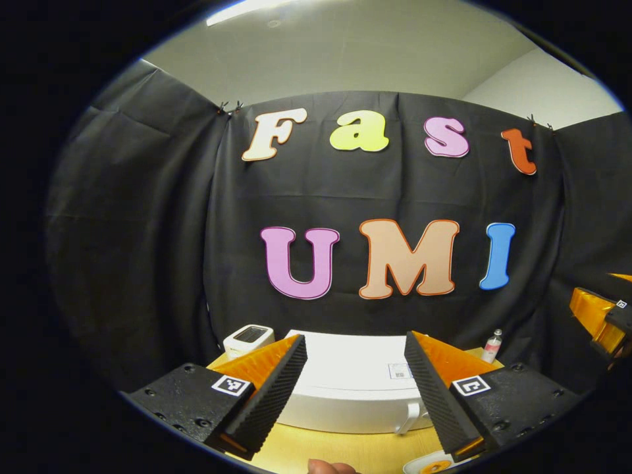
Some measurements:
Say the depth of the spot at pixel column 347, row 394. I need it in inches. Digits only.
10.6
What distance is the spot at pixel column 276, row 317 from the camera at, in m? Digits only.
0.747
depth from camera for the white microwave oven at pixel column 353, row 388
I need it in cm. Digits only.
28.7
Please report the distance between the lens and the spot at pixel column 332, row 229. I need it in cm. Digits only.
71.2
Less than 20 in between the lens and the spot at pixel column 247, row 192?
No.
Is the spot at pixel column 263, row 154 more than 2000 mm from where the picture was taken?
No.
